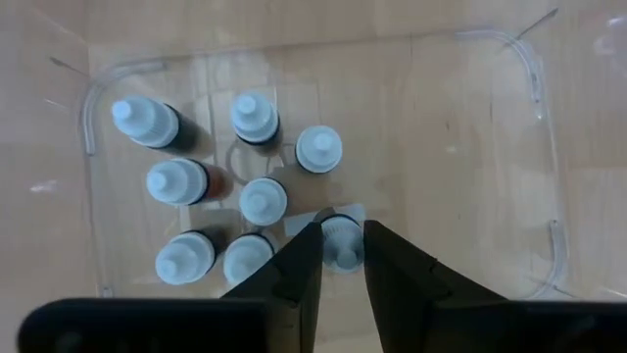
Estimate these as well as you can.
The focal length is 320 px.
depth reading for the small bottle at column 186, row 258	10.4 cm
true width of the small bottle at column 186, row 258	1.9 cm
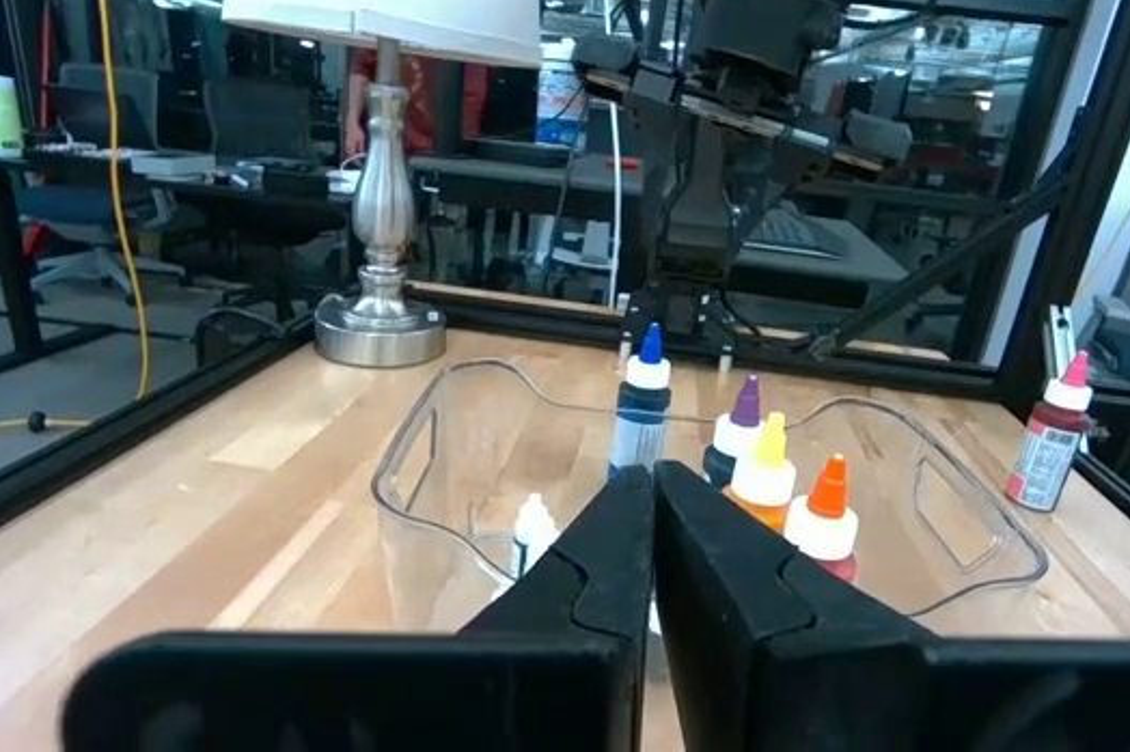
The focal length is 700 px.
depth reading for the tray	52.6 cm
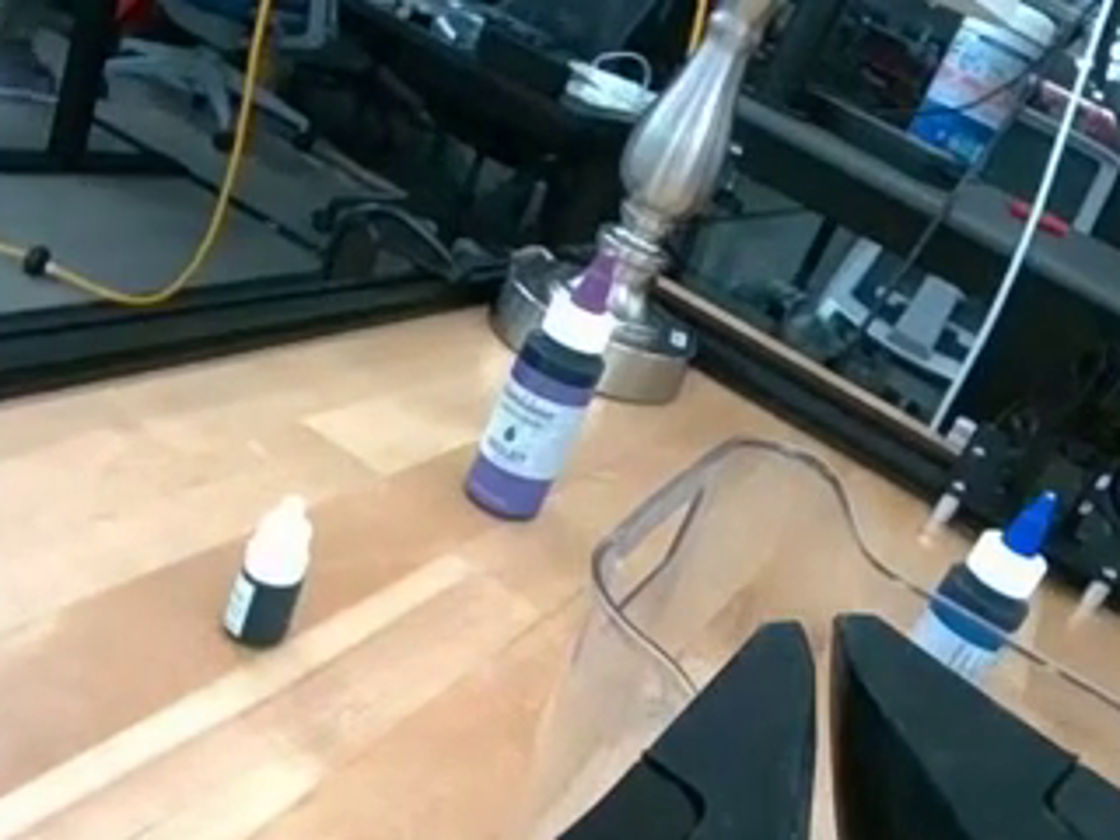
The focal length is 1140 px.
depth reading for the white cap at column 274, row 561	34.5 cm
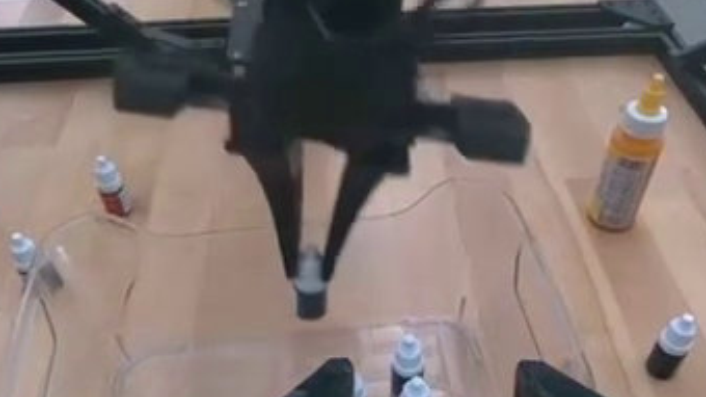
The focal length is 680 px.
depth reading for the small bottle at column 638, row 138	45.3 cm
